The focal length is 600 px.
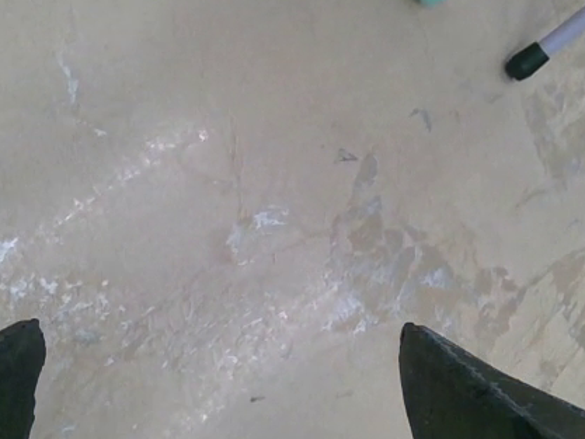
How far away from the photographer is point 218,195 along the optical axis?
0.341 meters

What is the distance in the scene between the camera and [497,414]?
0.092m

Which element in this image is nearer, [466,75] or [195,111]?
[195,111]

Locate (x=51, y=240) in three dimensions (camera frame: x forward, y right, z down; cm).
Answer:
(29.5, -12.2, 1.1)

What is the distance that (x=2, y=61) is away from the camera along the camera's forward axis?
0.949ft

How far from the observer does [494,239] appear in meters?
0.444

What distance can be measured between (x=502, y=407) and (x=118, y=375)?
0.830 feet

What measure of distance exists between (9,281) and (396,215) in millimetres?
240

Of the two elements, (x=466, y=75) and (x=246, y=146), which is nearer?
(x=246, y=146)

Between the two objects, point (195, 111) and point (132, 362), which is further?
point (195, 111)

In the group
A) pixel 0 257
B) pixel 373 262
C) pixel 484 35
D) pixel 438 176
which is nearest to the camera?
pixel 0 257

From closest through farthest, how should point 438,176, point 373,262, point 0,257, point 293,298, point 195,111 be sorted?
point 0,257
point 195,111
point 293,298
point 373,262
point 438,176

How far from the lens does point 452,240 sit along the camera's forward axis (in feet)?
1.395

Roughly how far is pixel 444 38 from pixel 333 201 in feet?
0.494

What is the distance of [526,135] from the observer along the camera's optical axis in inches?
18.40

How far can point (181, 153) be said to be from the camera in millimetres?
332

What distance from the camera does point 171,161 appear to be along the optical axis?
1.080ft

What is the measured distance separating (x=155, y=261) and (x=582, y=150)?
36.3cm

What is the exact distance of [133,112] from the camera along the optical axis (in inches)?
12.62

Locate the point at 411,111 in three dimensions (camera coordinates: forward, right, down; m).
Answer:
(0.414, 0.079, -0.072)

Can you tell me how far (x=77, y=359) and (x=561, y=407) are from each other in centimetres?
25.6

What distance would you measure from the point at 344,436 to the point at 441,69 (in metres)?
0.256

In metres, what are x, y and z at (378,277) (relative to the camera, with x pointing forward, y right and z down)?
(0.392, 0.054, 0.037)
